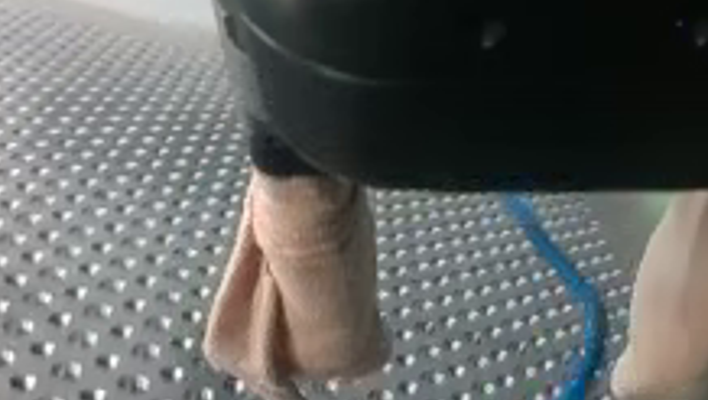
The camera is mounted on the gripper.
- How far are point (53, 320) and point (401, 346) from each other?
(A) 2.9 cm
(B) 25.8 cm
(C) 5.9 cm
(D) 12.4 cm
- (D)
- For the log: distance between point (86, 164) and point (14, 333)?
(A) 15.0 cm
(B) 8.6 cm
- (A)
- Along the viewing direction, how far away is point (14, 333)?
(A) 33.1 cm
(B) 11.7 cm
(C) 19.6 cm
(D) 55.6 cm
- (A)
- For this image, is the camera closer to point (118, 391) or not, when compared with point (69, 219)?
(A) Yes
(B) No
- (A)
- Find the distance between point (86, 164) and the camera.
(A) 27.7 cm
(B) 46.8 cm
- (B)
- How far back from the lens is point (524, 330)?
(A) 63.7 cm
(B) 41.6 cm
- (B)
